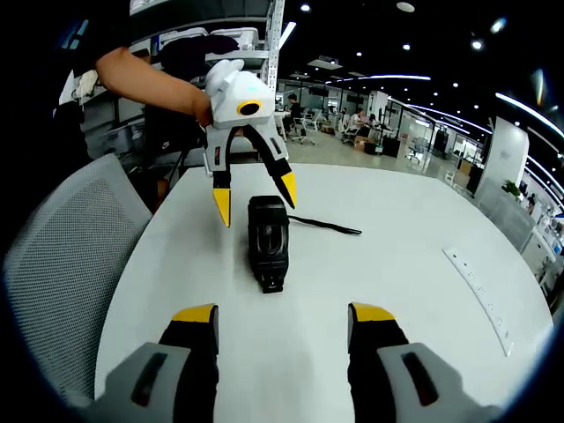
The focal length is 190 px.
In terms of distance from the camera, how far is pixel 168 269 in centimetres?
21.4

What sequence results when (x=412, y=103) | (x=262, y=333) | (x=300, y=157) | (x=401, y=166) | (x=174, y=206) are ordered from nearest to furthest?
(x=262, y=333) → (x=174, y=206) → (x=300, y=157) → (x=401, y=166) → (x=412, y=103)

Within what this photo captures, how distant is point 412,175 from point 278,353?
2.768ft

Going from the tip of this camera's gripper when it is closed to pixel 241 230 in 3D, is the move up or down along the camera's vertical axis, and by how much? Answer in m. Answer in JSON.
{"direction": "up", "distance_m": 0.041}

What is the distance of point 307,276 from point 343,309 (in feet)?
0.21

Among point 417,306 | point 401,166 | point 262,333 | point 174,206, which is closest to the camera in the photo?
point 262,333

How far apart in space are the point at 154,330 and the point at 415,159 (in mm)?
5707

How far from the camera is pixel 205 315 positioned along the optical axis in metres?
0.08

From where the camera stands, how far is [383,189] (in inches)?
19.43

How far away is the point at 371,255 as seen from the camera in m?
0.27

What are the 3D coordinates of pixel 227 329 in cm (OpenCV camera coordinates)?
(-6.0, 11.6, 16.3)

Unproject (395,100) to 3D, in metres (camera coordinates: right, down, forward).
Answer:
(3.571, -3.838, 4.398)

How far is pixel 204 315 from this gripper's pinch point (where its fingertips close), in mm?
65

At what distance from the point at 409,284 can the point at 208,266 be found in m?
0.29

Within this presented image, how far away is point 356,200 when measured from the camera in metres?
0.41

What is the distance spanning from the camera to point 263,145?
232 mm

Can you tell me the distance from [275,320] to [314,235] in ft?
0.52

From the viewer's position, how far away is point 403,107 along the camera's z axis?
440.8cm

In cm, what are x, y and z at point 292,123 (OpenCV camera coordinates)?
(16.8, -242.0, 437.9)

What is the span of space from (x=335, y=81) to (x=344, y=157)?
3.41 meters

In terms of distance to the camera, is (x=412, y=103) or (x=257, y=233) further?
(x=412, y=103)

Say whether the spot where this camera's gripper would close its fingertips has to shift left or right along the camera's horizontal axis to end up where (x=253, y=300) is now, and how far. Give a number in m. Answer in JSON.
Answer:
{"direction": "left", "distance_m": 0.041}

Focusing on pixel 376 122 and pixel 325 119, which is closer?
pixel 376 122

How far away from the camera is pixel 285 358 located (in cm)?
14.3

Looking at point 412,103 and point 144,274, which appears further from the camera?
point 412,103

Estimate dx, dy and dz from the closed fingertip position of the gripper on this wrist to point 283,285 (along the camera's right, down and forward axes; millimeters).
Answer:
(-7, 21, 91)

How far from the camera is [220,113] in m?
0.18
